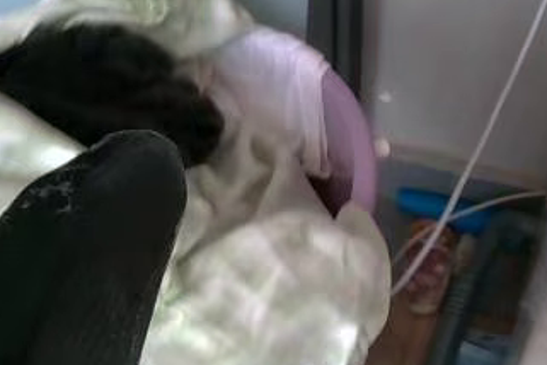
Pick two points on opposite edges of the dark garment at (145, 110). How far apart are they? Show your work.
Actual size ≈ 13.2 cm
Endpoints: (27, 38), (212, 151)
Apparent size = √((212 - 27)² + (151 - 38)²) = 217 px
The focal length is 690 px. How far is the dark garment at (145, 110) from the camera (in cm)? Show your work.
Depth = focal length × actual size / apparent size = 690 × 13.2 / 217 = 42.0 cm
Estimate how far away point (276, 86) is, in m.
0.50
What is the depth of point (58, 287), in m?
0.06
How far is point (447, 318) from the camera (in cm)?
95.1
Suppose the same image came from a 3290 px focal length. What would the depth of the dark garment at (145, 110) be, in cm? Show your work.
Depth = focal length × actual size / apparent size = 3290 × 13.2 / 217 = 200.1 cm
